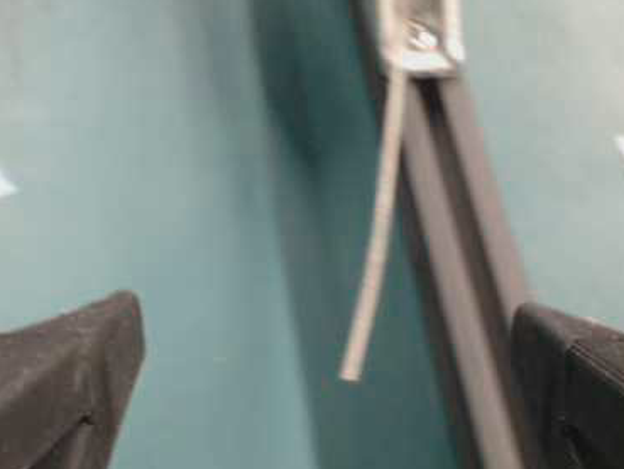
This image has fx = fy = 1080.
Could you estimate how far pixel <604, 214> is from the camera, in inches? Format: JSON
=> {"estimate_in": 12}
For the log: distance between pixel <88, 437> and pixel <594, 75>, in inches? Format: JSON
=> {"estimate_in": 9}
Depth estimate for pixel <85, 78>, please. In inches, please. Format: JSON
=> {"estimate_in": 12}
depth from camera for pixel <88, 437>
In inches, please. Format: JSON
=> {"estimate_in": 6}
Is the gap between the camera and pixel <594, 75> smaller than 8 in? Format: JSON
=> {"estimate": false}
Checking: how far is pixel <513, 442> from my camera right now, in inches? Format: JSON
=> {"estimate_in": 8}
